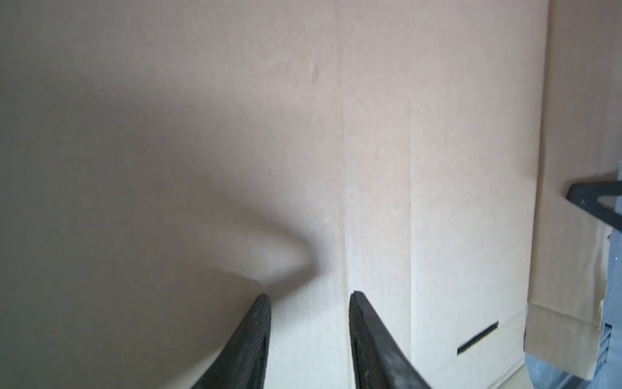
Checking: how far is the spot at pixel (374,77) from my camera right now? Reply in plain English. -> The distance between the lens and the spot at pixel (374,77) is 11.2 cm.
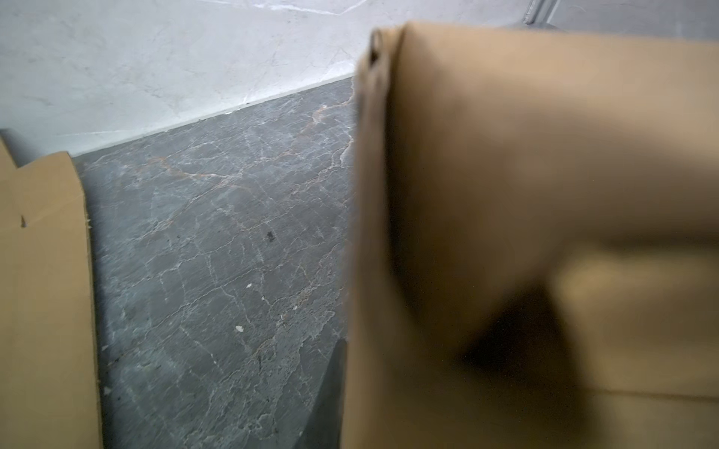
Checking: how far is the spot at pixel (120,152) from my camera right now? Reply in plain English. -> The distance between the lens and the spot at pixel (120,152) is 24.5 cm.
